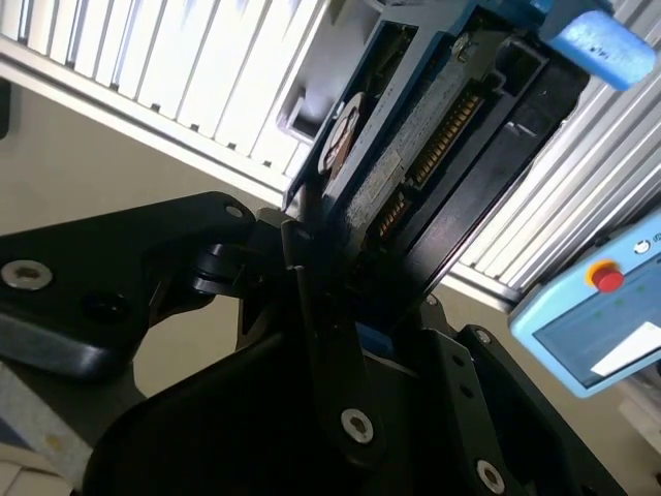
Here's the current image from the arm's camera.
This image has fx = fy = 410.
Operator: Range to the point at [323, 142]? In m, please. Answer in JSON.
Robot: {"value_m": 0.195}
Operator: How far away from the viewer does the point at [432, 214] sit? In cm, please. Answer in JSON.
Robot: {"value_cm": 10.6}
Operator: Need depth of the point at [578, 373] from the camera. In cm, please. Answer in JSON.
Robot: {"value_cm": 56.5}
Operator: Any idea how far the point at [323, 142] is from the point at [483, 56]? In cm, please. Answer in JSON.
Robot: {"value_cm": 10.8}
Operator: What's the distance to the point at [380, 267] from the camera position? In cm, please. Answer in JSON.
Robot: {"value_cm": 11.4}
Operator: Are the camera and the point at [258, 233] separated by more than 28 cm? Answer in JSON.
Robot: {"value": false}
